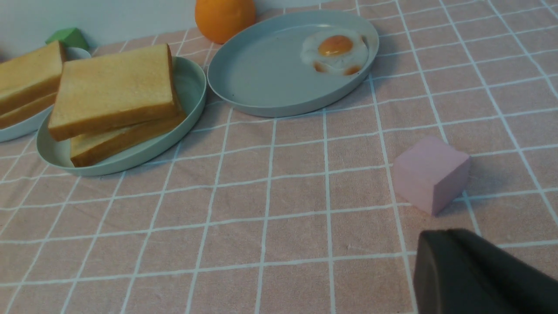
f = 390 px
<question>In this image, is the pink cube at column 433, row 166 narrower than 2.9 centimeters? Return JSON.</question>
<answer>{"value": false}</answer>
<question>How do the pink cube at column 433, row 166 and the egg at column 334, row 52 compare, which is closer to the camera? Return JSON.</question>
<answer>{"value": "pink cube"}</answer>
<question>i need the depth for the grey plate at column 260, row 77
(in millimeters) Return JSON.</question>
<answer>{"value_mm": 436}</answer>
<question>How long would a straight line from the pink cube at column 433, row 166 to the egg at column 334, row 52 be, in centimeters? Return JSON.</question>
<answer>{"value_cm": 21.8}</answer>
